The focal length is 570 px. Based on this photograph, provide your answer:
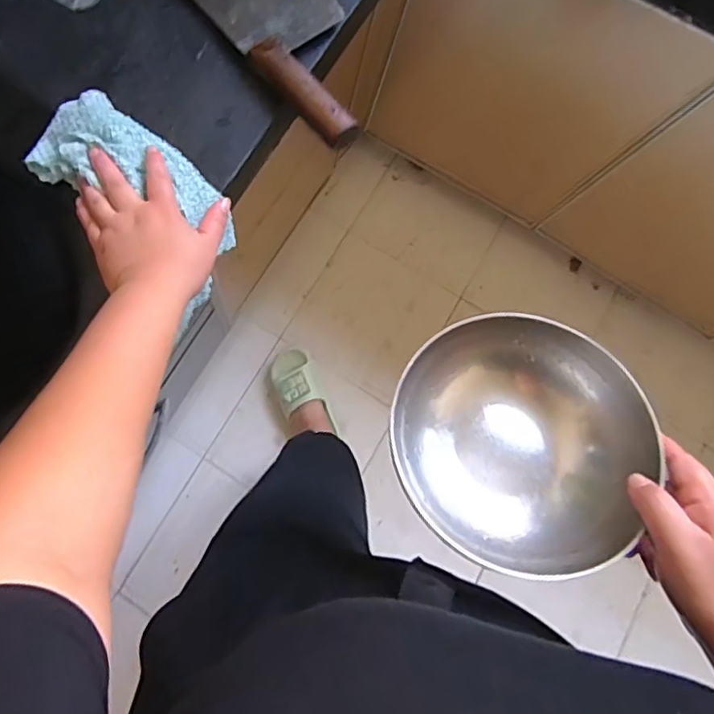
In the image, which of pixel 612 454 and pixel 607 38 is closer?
pixel 612 454

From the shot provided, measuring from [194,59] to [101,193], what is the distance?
0.164m

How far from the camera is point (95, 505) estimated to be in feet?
0.994

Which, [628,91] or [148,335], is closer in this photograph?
[148,335]

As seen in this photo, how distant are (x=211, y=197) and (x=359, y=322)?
2.823 ft

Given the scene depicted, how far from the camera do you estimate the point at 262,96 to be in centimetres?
50.2

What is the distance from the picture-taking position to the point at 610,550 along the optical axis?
16.29 inches

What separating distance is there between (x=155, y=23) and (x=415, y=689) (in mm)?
549

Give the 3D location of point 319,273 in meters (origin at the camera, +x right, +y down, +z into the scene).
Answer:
(-0.095, -0.201, 1.314)

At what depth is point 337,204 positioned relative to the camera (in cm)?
132.3

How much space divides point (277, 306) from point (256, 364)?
0.448 ft

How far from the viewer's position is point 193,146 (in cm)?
48.4

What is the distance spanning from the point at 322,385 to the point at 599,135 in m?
0.832

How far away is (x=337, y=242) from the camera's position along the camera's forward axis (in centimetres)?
133.4

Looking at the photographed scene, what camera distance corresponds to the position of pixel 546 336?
46.7cm

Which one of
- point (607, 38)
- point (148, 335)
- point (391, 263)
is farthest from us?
point (391, 263)

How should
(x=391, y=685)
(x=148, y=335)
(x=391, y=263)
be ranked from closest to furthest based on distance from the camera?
(x=391, y=685), (x=148, y=335), (x=391, y=263)

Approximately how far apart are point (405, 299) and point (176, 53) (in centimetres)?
90.7

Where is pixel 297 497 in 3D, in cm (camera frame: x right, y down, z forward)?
(-7.9, 16.5, 73.1)

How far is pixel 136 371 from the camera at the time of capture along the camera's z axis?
1.192 ft

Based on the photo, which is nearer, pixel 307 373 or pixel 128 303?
pixel 128 303

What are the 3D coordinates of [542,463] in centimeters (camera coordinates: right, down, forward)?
(14.0, 7.8, 49.0)

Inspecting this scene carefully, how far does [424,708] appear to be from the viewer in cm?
22.6
